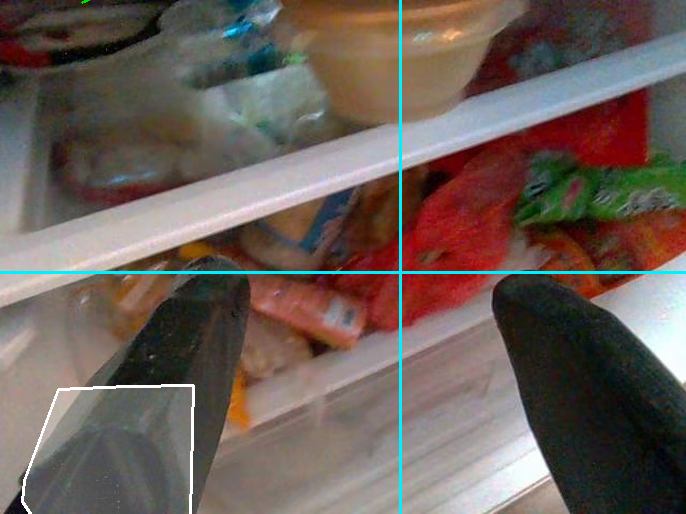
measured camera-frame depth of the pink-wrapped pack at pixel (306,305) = 347 mm
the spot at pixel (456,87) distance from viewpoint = 215 mm
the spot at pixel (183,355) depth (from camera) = 63 mm
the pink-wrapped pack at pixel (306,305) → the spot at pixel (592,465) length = 288 mm
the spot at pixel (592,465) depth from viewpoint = 68 mm
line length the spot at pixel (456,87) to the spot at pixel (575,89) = 74 mm
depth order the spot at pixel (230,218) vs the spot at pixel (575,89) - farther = The spot at pixel (575,89)
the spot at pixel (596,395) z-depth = 66 mm
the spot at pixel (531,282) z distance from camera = 95 mm
